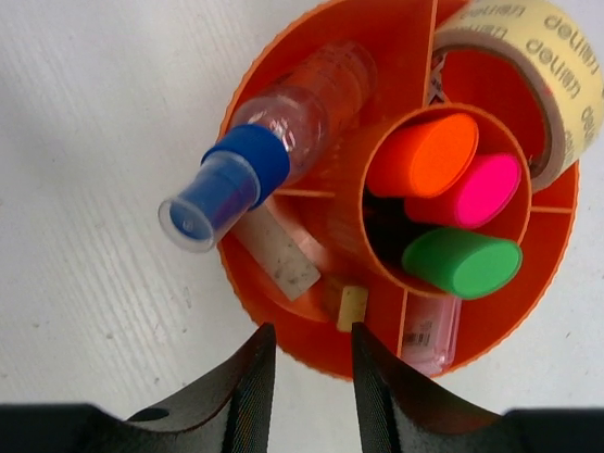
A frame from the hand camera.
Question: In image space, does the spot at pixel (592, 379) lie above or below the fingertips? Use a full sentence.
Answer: The spot at pixel (592, 379) appears below the fingertips in the shot.

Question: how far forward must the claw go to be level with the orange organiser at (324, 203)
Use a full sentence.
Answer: For the fingertips to be even with the orange organiser at (324, 203), the arm must advance 3.9 cm.

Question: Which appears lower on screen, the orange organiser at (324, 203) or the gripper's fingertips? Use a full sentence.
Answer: The gripper's fingertips are lower in the photo.

